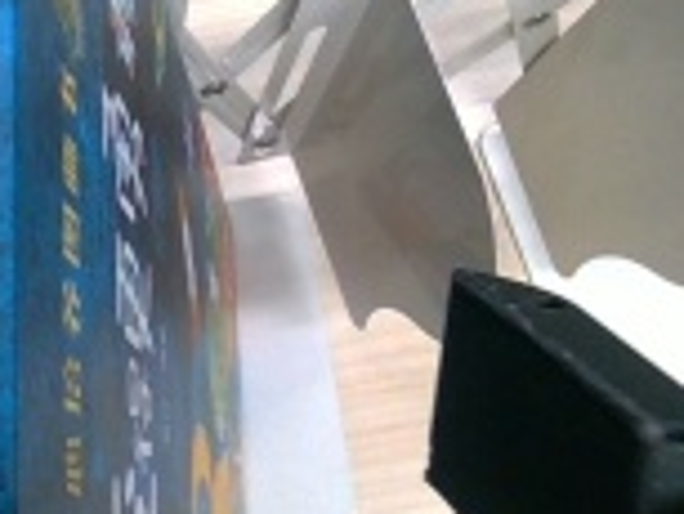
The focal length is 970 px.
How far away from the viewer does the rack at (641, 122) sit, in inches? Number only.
13.5
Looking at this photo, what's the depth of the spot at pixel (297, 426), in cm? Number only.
38.5
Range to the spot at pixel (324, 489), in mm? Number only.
380
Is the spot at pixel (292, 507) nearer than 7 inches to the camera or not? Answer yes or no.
no
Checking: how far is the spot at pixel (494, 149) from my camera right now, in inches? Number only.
17.2
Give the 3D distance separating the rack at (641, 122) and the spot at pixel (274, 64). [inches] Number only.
4.7
